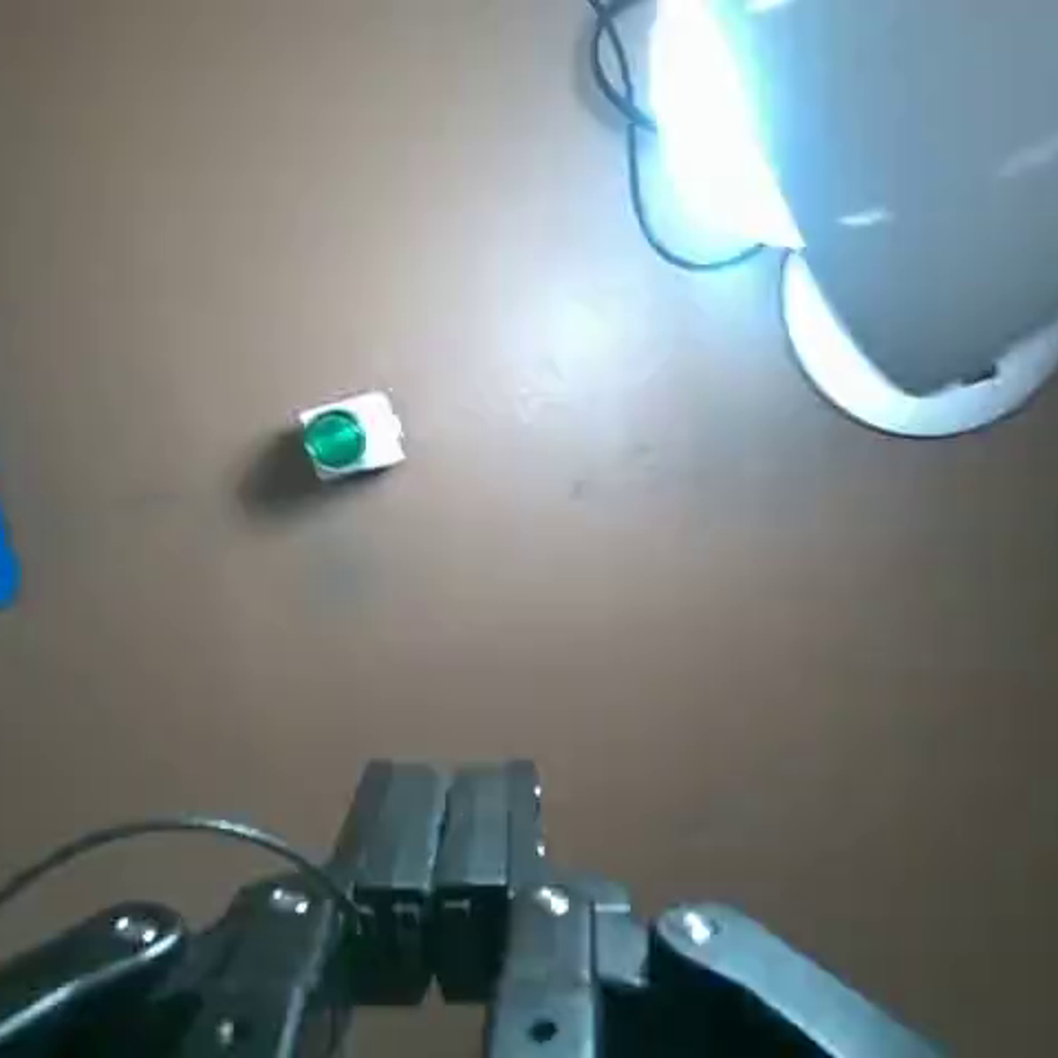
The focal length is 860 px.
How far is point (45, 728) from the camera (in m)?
0.428
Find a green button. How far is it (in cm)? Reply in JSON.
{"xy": [333, 439], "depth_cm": 33.2}
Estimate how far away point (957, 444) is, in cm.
41.2
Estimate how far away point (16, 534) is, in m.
0.413
